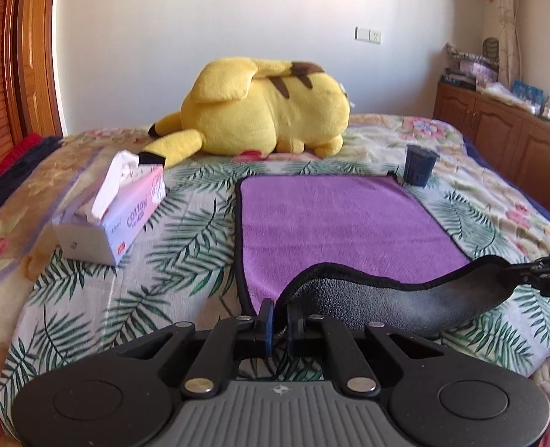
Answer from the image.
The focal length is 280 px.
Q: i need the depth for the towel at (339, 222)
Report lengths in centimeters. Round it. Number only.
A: 33
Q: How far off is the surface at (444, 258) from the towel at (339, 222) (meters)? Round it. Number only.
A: 0.14
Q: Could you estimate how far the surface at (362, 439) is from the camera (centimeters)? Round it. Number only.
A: 4
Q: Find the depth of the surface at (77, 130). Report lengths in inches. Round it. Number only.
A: 52
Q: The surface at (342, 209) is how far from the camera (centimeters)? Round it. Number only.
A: 35
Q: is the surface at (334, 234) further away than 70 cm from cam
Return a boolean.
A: False
